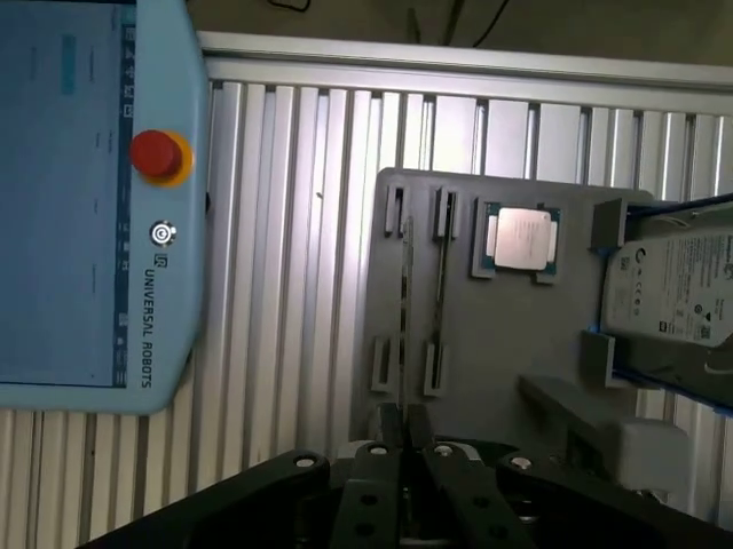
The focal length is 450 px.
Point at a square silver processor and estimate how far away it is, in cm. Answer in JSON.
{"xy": [520, 235], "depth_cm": 31.8}
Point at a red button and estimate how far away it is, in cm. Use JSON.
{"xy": [154, 151], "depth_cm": 27.9}
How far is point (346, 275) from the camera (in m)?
0.342
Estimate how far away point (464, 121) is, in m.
0.339
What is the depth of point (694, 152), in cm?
34.1
